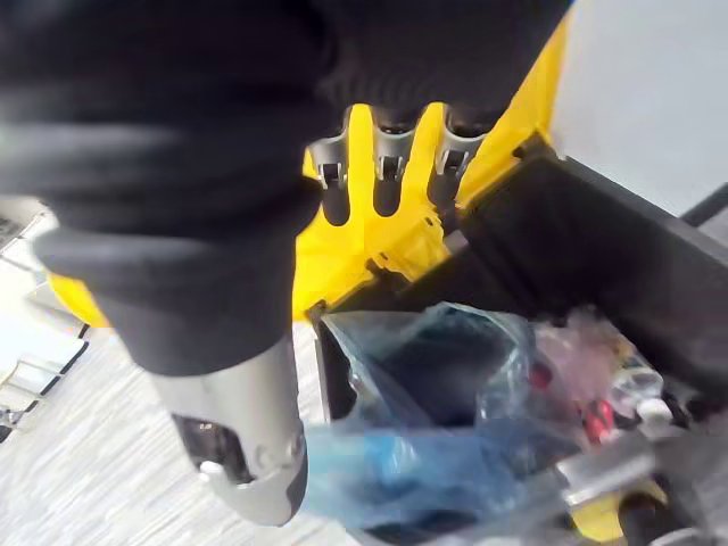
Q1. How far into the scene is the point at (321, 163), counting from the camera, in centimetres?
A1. 14.7 cm

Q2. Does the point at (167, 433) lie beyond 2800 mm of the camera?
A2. no

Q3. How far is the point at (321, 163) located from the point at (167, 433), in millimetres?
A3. 1709 mm

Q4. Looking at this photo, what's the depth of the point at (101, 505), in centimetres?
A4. 148.3 cm

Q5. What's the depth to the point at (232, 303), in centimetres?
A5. 5.8 cm

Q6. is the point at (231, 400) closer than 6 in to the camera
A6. yes

